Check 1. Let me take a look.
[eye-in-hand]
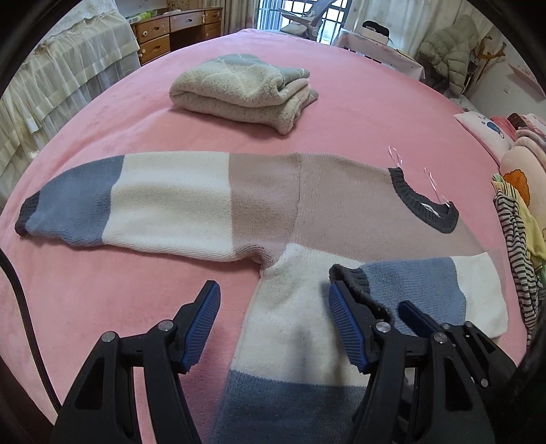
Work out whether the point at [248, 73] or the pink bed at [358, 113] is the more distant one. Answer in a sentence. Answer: Measured from the camera, the farther of the point at [248, 73] and the pink bed at [358, 113] is the pink bed at [358, 113].
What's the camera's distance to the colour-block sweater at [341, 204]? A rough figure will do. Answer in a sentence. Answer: The colour-block sweater at [341, 204] appears at a camera distance of 24 cm.
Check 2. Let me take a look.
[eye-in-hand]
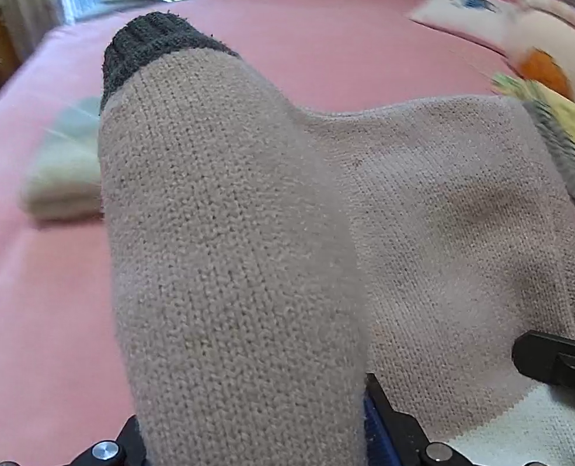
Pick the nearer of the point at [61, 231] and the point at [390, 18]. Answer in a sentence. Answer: Comparing how far the point at [61, 231] and the point at [390, 18] are from the camera, the nearer is the point at [61, 231].
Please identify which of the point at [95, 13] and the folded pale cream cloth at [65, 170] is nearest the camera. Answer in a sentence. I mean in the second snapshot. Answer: Of the point at [95, 13] and the folded pale cream cloth at [65, 170], nearest the camera position is the folded pale cream cloth at [65, 170].
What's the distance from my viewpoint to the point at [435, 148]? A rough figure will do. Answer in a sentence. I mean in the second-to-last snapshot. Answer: Along the camera's viewing axis, the point at [435, 148] is 40 cm out.
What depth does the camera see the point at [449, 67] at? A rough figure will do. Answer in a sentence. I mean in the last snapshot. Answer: From where the picture was taken, the point at [449, 67] is about 84 cm away.
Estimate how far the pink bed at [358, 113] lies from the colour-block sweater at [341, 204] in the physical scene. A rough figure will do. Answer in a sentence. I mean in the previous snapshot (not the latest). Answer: The actual distance between the colour-block sweater at [341, 204] and the pink bed at [358, 113] is close to 29 cm.
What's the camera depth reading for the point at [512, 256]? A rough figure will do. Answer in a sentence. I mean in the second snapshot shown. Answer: The z-distance from the camera to the point at [512, 256] is 15 cm.
